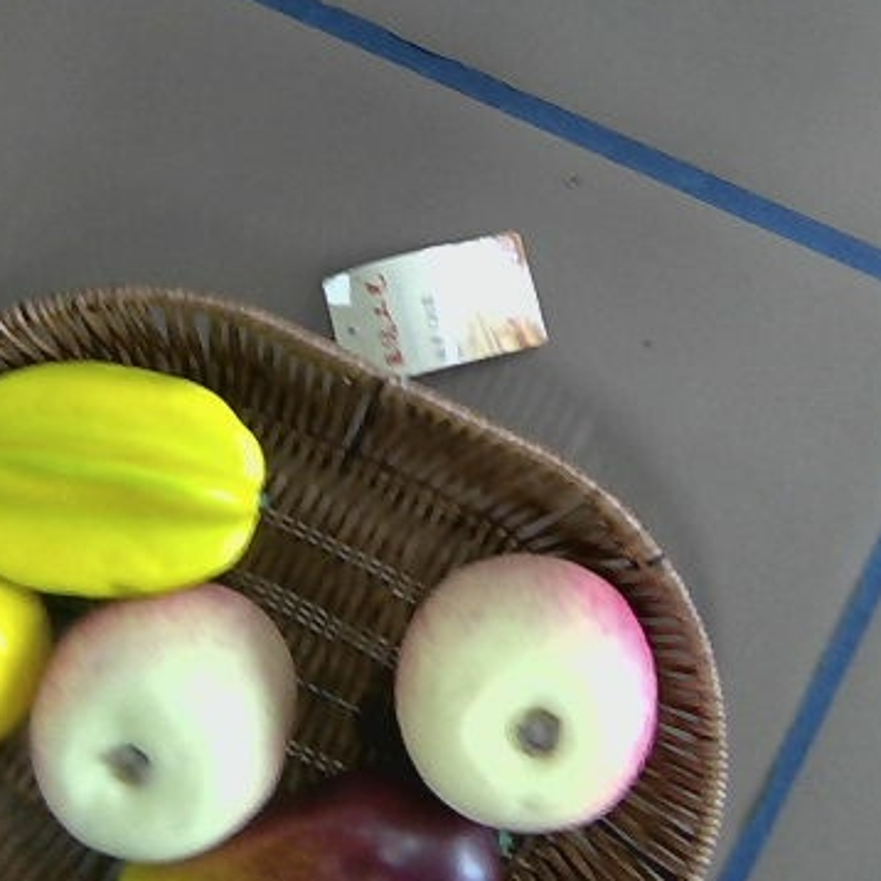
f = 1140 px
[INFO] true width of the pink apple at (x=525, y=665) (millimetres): 77
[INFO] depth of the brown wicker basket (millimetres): 396
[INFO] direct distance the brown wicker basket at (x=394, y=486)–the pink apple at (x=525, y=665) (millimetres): 90
